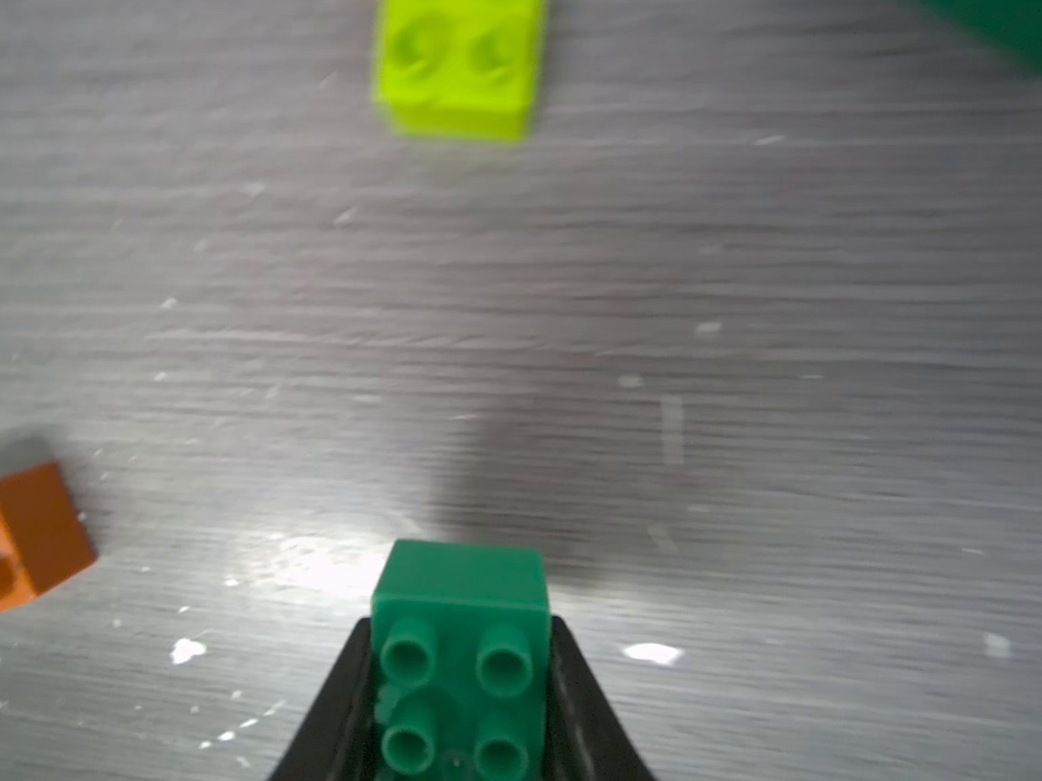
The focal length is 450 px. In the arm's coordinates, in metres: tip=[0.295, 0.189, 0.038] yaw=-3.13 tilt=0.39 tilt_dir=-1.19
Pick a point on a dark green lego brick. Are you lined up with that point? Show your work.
Dark green lego brick: pixel (460, 581)
Spot straight below the gripper: (465, 638)
Gap right in the picture ~ 0.001 m
Gap up in the picture ~ 0.020 m
Picture right, in the arm's axes = (cos(yaw), sin(yaw)) = (cos(-3.13), sin(-3.13)) = (-1.000, -0.012)
Picture up, in the arm's axes = (-sin(yaw), cos(yaw)) = (0.012, -1.000)
Move = gap right * picture right + gap up * picture up = 0.001 * (-1.000, -0.012) + 0.020 * (0.012, -1.000) = (-0.001, -0.020) m
New position = tip + move = (0.295, 0.189) + (-0.001, -0.020) = (0.294, 0.169) m
Distance to move = sqrt((-0.001)**2 + (-0.020)**2) = 0.02002 m
Lined up (within 0.02 m)? 0.02002 >= 0.02, so no
